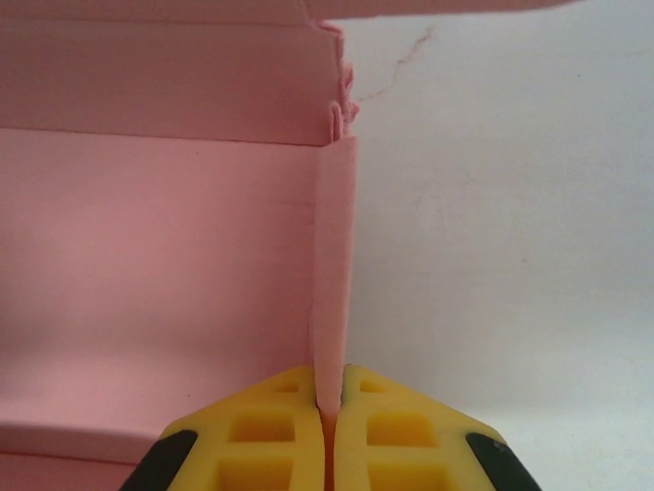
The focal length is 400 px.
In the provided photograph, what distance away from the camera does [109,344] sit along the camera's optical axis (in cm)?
12.1

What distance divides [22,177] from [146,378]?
0.077 metres

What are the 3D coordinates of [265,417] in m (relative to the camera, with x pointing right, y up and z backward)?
(-0.011, -0.031, -0.071)

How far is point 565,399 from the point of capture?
12.2cm

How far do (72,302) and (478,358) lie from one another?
0.417ft

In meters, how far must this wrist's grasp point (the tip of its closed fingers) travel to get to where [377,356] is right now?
0.034

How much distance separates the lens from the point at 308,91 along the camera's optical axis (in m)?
0.116

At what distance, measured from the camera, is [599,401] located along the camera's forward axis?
122mm

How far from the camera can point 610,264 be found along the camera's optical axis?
0.126 meters

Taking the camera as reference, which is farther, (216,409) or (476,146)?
(476,146)

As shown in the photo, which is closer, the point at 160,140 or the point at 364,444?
the point at 364,444

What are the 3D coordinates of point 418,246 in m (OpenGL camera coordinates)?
(0.030, 0.000, -0.128)

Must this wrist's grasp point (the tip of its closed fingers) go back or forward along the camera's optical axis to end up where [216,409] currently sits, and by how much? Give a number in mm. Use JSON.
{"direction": "back", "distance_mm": 23}

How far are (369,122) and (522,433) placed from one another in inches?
4.28

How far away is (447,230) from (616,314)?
0.059 metres

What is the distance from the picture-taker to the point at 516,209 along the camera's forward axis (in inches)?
5.07

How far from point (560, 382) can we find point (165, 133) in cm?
14.6

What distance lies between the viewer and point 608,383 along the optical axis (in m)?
0.122

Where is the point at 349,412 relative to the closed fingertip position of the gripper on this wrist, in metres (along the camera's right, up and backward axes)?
(0.003, 0.005, 0.024)

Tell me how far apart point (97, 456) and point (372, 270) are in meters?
0.100

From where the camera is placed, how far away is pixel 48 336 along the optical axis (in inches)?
4.80

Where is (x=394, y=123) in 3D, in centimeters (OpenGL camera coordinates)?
(2.3, 4.0, -13.3)

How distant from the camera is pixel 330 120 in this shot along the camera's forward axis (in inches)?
4.82

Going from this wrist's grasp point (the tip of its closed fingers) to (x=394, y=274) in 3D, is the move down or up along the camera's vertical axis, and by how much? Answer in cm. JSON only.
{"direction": "up", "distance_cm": 2.4}
